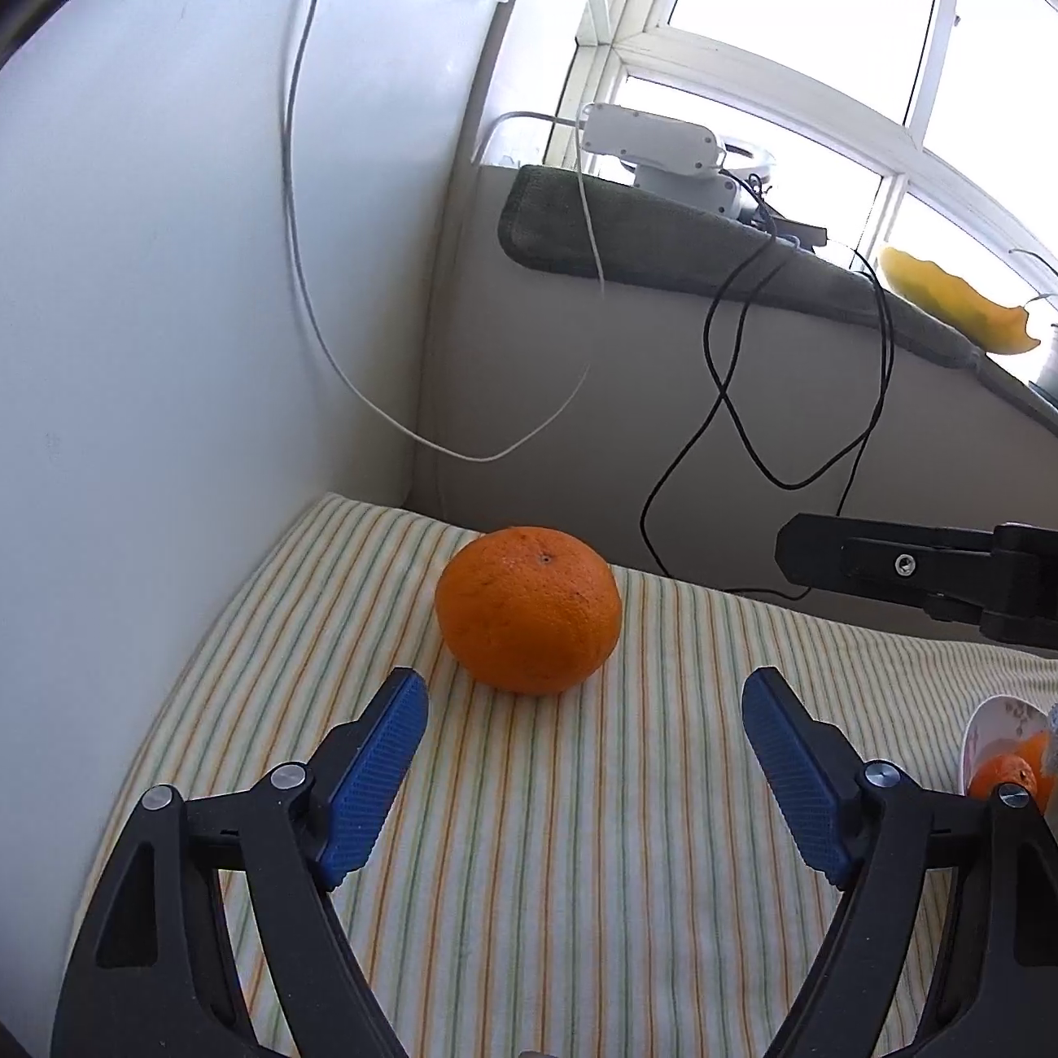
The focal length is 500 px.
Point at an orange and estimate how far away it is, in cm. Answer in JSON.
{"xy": [529, 604], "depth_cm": 17.0}
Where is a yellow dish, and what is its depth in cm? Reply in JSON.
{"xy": [950, 299], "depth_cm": 33.7}
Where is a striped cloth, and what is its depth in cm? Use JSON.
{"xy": [583, 876], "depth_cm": 14.4}
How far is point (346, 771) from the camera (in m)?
0.07
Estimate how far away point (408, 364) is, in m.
0.35
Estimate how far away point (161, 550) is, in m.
0.13
